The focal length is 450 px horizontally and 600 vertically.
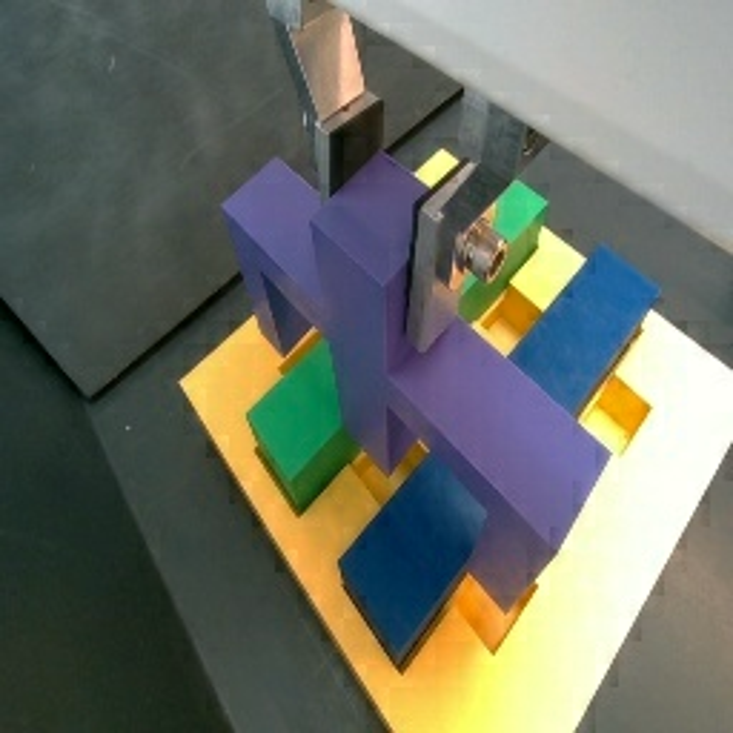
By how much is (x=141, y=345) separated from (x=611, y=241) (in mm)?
376

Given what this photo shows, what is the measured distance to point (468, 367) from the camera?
0.507 feet

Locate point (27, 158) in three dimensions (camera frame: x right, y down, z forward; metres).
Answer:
(-0.220, -0.105, 0.295)

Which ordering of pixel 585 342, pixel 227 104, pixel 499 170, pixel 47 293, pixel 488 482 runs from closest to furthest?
pixel 499 170 → pixel 488 482 → pixel 585 342 → pixel 47 293 → pixel 227 104

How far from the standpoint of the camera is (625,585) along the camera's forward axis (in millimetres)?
203

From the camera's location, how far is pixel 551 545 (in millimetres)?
130

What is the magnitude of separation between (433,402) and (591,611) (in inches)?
4.66

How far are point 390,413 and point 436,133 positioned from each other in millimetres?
330

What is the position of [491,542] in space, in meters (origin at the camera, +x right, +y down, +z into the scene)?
(0.048, 0.047, 0.163)

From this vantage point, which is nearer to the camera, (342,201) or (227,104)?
(342,201)

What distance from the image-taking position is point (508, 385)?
151 mm

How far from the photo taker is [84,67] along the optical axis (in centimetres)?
30.6

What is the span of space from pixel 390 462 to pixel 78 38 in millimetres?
305

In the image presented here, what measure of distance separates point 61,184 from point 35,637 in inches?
9.11

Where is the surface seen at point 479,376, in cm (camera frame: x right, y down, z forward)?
(4.2, 0.2, 15.3)

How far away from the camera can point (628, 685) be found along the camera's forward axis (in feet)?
0.76

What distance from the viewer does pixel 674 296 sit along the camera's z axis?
337 millimetres

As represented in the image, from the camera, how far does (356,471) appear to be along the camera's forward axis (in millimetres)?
253

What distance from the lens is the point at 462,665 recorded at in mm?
194

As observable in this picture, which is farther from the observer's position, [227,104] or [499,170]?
[227,104]

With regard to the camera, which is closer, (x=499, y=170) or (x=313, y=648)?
(x=499, y=170)

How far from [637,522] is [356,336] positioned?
0.16 metres

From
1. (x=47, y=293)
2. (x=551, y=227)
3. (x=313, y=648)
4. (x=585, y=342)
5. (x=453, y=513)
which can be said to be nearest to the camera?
(x=453, y=513)
